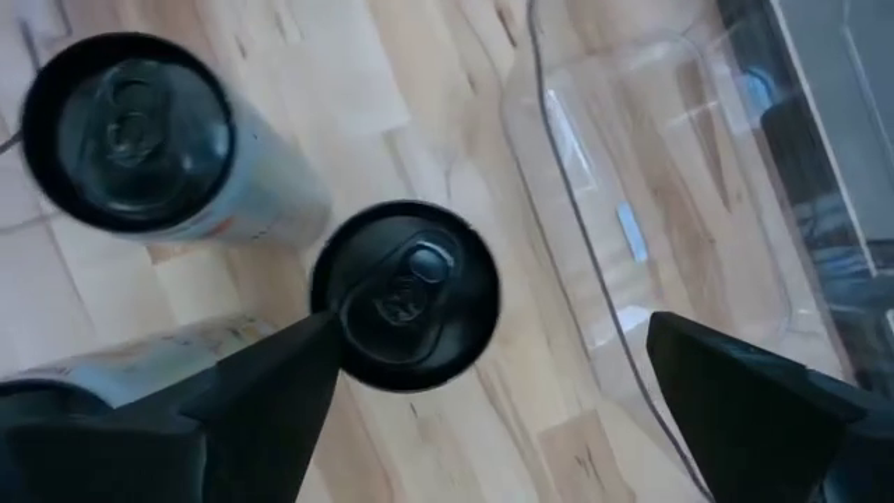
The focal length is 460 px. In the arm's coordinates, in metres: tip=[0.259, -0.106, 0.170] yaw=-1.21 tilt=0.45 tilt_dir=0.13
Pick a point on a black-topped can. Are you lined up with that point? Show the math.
Black-topped can: pixel (159, 159)
Spot straight below the gripper: (439, 305)
Offset right in the picture ≈ -0.088 m
Offset up in the picture ≈ 0.044 m
Picture right, in the arm's axes = (cos(yaw), sin(yaw)) = (cos(-1.21), sin(-1.21)) = (0.353, -0.936)
Picture up, in the arm's axes = (-sin(yaw), cos(yaw)) = (0.936, 0.353)
Move = offset right × picture right + offset up × picture up = -0.088 × (0.353, -0.936) + 0.044 × (0.936, 0.353) = (0.010, 0.098) m
Goal = tip + move = (0.259, -0.106) + (0.010, 0.098) = (0.269, -0.008) m
Length of the move = √(0.010² + 0.098²) = 0.099 m
Lined up (within 0.02 m)? 0.099 ≥ 0.02, so no
